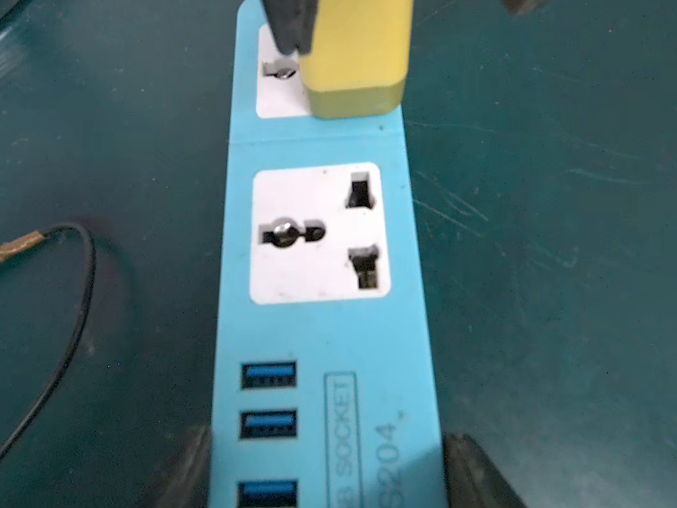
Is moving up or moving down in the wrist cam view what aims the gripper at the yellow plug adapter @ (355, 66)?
Up
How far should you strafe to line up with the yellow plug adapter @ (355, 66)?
Right 5 mm
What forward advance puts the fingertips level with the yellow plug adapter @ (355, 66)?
Roughly 37 mm
